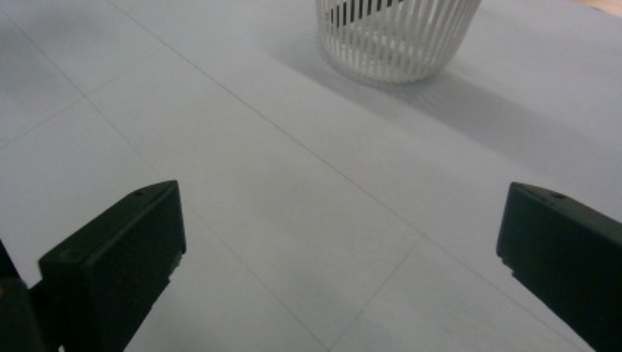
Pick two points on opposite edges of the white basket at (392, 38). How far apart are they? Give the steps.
Real size: about 11.1 cm
Edge pixels: (323, 41), (461, 41)
Size in the image = 461 - 323 = 138 px
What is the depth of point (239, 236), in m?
0.215
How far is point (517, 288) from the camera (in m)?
0.187
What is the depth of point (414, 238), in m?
0.207
